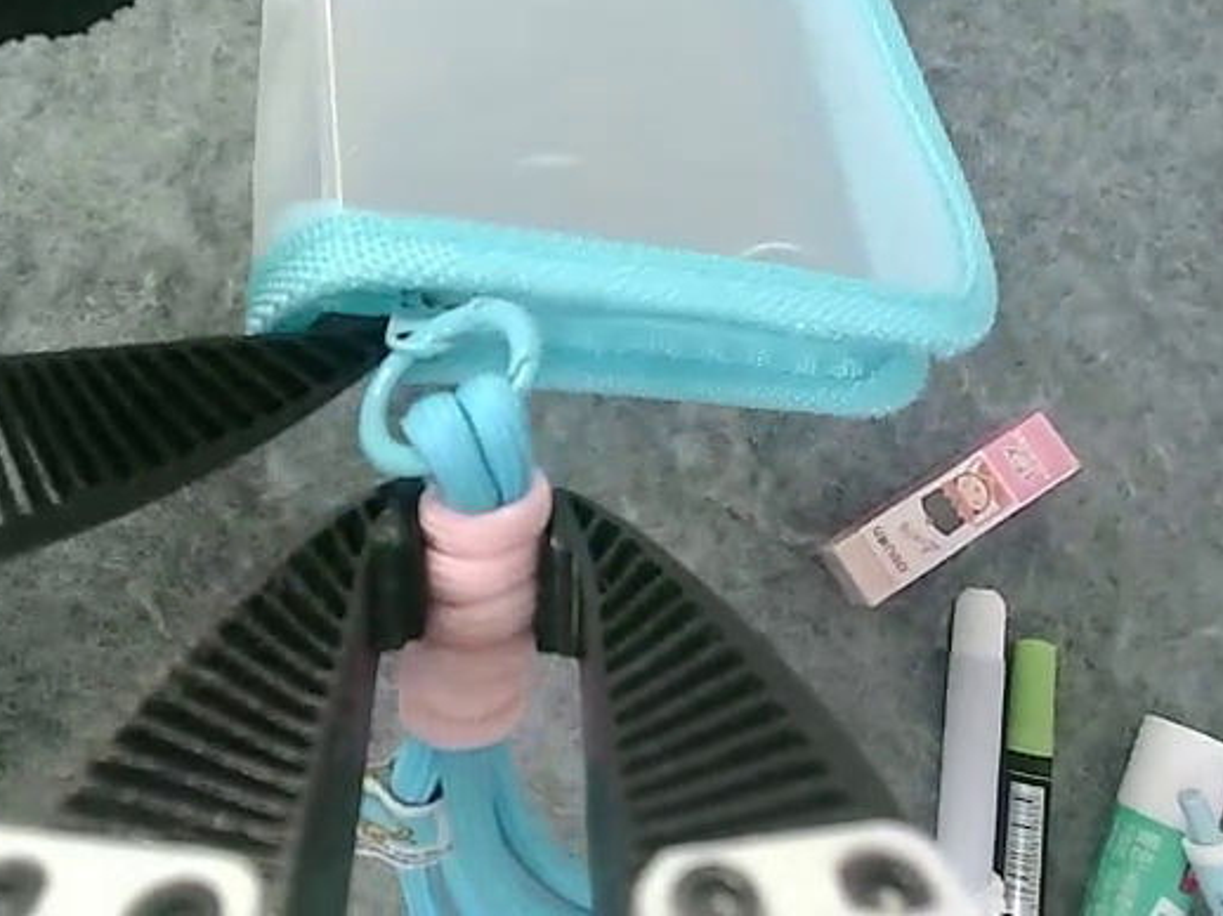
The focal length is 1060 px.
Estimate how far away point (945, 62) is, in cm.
27.4
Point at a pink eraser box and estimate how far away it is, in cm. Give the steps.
Pixel: (950, 508)
Edges: (840, 580), (1061, 439)
Size in pixels = √((1061 - 840)² + (580 - 439)²) = 262 px
Real size ≈ 6.1 cm
Distance = focal length × real size / size in pixels = 1060 × 6.1 / 262 = 24.7 cm
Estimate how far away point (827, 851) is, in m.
0.074
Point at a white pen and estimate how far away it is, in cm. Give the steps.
Pixel: (973, 730)
Edges: (942, 749), (998, 751)
Size in pixels = √((998 - 942)² + (751 - 749)²) = 56 px
Real size ≈ 1.2 cm
Distance = focal length × real size / size in pixels = 1060 × 1.2 / 56 = 22.7 cm
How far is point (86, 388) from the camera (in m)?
0.118
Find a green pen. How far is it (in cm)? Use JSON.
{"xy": [1028, 730], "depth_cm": 24.5}
